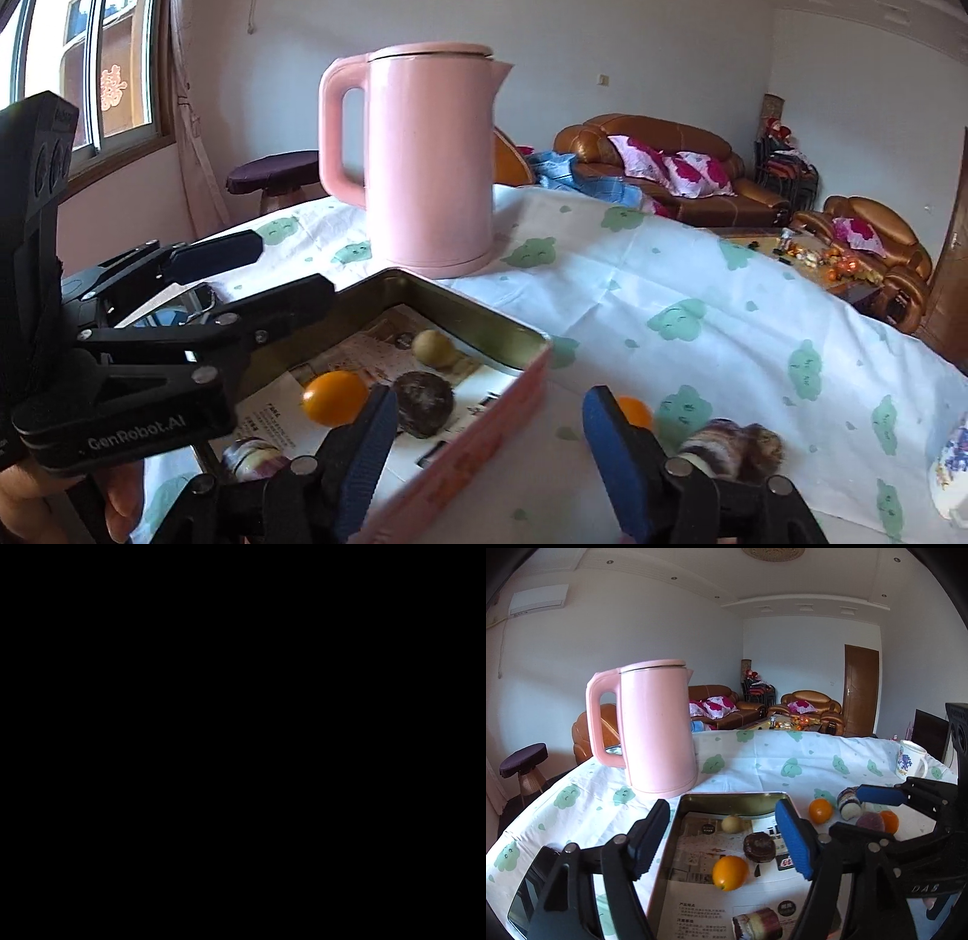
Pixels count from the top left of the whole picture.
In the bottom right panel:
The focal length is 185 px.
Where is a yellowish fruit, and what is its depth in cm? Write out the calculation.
Location: (731, 823)
Endpoints: (721, 824), (742, 824)
Apparent span = 742 - 721 = 21 px
Real span ≈ 2.7 cm
Distance from the camera = focal length · real span / apparent span = 185 · 2.7 / 21 = 23.8 cm
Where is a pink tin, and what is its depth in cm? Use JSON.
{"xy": [727, 799], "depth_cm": 24.8}
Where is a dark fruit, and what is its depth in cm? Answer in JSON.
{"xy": [759, 846], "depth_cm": 18.2}
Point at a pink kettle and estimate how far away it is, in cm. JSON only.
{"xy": [657, 729], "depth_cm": 26.9}
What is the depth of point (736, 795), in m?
0.24
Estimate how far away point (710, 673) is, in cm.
352.3
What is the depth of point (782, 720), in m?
2.25
